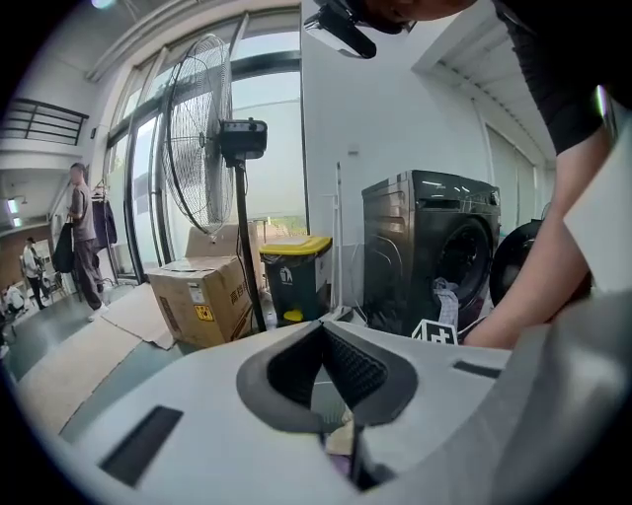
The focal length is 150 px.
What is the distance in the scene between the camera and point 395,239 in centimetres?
54.8

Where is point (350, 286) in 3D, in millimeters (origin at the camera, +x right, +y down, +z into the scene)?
(216, 261, 1009)

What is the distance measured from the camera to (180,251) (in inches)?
54.76

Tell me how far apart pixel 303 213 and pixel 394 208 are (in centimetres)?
99.1

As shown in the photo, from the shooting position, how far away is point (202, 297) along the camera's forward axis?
22.65 inches

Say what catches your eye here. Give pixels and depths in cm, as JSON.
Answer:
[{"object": "washer", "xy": [434, 248], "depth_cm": 43.1}]

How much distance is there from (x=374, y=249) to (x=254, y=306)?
26.30 inches

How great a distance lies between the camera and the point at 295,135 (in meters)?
1.224

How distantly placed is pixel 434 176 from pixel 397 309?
1.728 feet

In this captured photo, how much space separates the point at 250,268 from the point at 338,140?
3.592 feet

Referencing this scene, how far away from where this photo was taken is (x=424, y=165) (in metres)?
1.077

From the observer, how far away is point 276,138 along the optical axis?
1221 mm

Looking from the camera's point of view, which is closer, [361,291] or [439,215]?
[439,215]

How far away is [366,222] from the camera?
0.846 metres

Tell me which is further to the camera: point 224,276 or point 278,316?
point 278,316

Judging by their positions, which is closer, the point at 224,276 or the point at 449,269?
the point at 449,269

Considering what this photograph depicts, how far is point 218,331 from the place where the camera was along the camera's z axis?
2.054 feet

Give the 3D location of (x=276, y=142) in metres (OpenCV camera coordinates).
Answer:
(-0.416, -1.033, 1.229)
